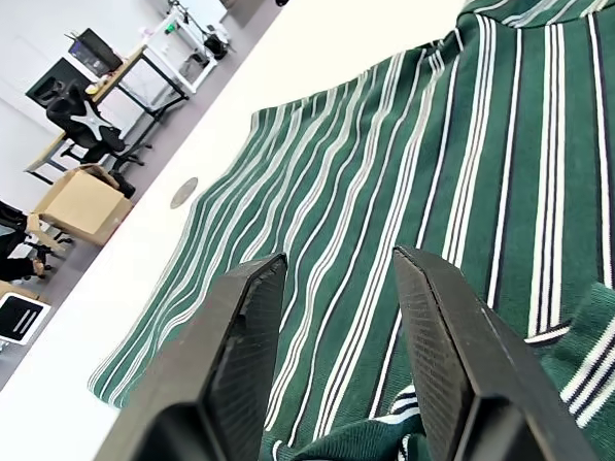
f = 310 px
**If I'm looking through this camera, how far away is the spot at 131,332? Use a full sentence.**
The camera is separated from the spot at 131,332 by 315 mm.

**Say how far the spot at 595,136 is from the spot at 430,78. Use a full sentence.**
The estimated distance from the spot at 430,78 to the spot at 595,136 is 141 mm.

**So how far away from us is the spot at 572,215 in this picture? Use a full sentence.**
In this image, the depth of the spot at 572,215 is roughly 131 mm.

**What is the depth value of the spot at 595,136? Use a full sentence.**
The range from the camera to the spot at 595,136 is 143 mm.

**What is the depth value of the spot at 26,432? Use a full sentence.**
Seen from the camera, the spot at 26,432 lies at a depth of 313 mm.

